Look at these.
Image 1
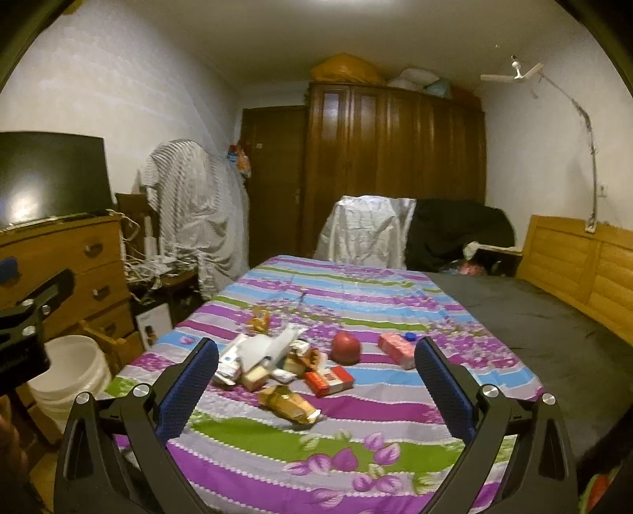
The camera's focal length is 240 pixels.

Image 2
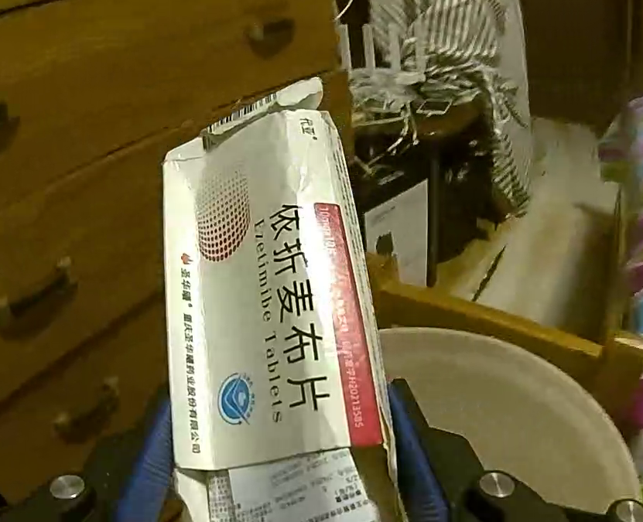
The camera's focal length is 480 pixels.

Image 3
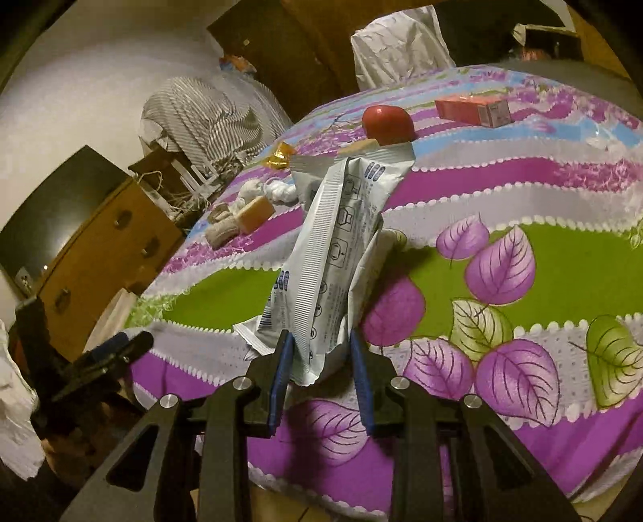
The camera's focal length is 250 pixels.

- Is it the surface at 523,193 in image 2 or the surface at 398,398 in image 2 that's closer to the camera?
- the surface at 398,398 in image 2
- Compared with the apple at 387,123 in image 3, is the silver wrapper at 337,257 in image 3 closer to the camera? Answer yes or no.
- yes
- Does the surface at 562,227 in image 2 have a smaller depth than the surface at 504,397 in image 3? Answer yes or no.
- no
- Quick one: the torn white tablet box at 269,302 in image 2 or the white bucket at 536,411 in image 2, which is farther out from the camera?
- the white bucket
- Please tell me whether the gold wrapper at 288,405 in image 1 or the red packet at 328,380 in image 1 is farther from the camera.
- the red packet
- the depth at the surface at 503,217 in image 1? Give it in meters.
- 1.66 metres
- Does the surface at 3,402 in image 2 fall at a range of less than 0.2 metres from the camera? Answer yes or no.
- no
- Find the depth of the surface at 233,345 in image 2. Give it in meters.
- 0.11 metres
